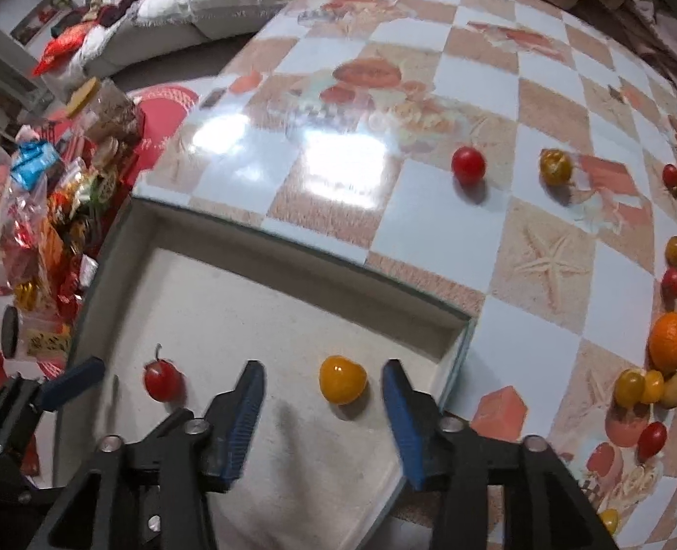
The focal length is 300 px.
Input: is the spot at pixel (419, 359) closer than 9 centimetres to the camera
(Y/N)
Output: N.
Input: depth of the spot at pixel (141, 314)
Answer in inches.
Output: 7 inches.
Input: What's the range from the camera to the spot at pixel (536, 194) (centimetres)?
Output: 15 centimetres.
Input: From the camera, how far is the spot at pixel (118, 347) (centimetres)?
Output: 17 centimetres.
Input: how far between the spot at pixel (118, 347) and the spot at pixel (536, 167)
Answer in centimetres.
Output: 31 centimetres.
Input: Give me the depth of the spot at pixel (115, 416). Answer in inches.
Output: 6 inches.
